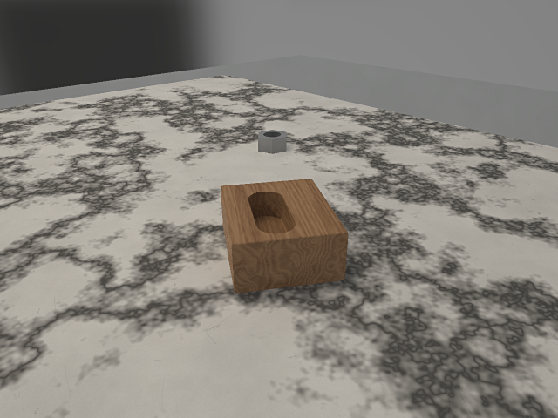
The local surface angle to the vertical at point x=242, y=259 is 0 deg.
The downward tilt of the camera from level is 27 deg.
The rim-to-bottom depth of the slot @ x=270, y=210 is 20 mm.
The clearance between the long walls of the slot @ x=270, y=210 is 25 mm.
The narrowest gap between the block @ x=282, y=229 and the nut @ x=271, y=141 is 156 mm.
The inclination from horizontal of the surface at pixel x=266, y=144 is 90 deg.
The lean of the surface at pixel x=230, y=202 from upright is 90 deg.
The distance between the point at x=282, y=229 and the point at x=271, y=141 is 198 mm.
